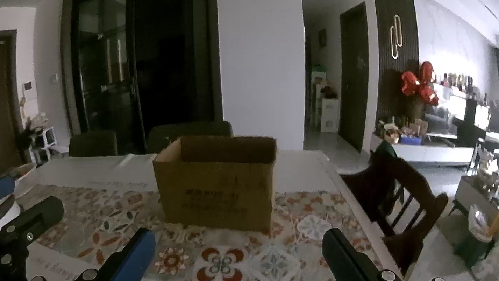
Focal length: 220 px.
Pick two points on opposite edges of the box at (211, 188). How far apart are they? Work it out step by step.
Physical size ≈ 20.5 cm
Edges: (209, 226), (215, 136)
Size in pixels = √((215 − 209)² + (226 − 136)²) = 90 px
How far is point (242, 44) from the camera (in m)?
1.310
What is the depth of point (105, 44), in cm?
141.4
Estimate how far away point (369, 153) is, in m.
2.375
